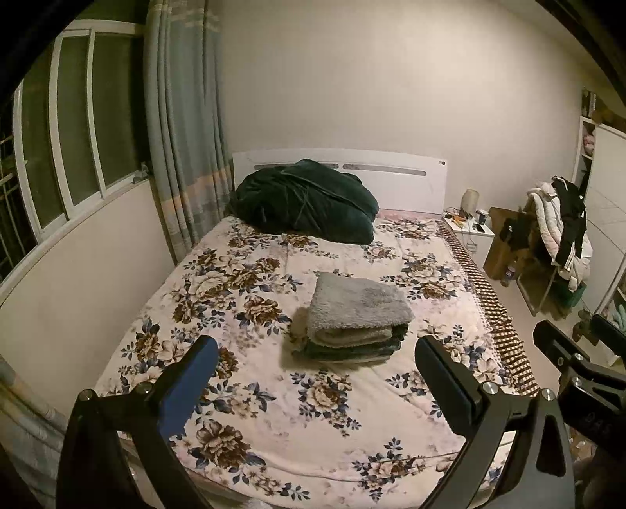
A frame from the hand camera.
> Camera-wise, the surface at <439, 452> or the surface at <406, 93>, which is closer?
the surface at <439, 452>
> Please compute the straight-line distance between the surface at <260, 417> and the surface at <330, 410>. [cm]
approx. 21.6 centimeters
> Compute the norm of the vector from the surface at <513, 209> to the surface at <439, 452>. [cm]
approx. 249.9 centimeters
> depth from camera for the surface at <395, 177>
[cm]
approx. 183.9 centimeters
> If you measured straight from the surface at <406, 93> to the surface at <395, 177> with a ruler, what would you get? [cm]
approx. 75.5 centimeters
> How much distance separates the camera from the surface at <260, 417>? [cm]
approx. 60.8 centimeters
